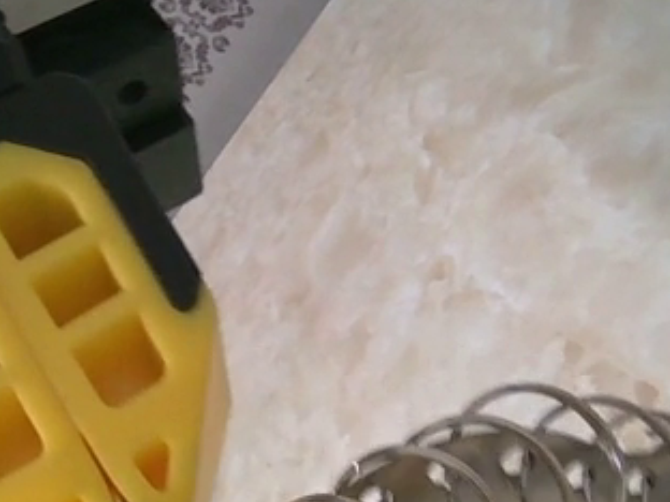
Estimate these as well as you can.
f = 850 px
- Is it the point at (610,50) or the point at (666,301) that's farther from the camera?
- the point at (610,50)
- Give the depth of the point at (224,427) relative to the camera.
- 12.3 cm
- How far apart, point to point, are the point at (59,333) and the point at (224,427)?
- 2.8 cm
